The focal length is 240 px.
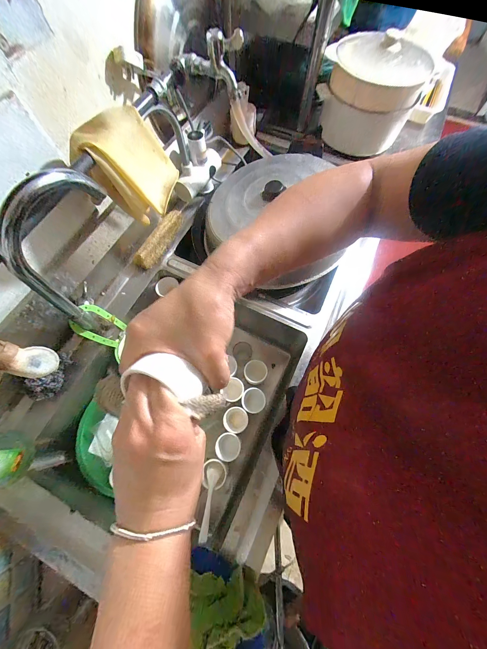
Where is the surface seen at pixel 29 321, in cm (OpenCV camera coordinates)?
(-40.6, -0.5, 45.6)

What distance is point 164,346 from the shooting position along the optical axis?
192 mm

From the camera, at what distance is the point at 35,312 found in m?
0.464

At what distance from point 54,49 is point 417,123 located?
99.2cm

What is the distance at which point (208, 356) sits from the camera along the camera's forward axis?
188mm

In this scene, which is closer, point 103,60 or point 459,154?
point 459,154

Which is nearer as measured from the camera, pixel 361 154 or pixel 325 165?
pixel 325 165

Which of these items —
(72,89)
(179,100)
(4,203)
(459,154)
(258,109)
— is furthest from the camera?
(258,109)

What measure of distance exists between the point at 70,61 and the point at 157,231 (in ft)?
0.987

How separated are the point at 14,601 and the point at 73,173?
0.680m

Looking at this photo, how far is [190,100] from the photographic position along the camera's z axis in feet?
2.002

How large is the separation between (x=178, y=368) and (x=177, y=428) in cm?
4.7

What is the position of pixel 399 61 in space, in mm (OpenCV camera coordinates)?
(393, -661, 602)

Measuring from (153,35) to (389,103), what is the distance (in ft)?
1.837

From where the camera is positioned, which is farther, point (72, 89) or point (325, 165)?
point (325, 165)

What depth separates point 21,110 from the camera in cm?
35.8

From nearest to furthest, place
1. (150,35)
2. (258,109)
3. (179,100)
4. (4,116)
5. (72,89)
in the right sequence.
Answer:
(4,116) → (72,89) → (150,35) → (179,100) → (258,109)

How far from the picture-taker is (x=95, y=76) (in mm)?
440

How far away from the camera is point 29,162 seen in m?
0.390

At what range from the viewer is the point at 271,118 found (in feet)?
2.390

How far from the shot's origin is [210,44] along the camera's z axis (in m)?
0.425

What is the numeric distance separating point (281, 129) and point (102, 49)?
514 millimetres

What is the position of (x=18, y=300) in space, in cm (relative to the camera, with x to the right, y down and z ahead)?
(-42.4, -4.5, 45.1)
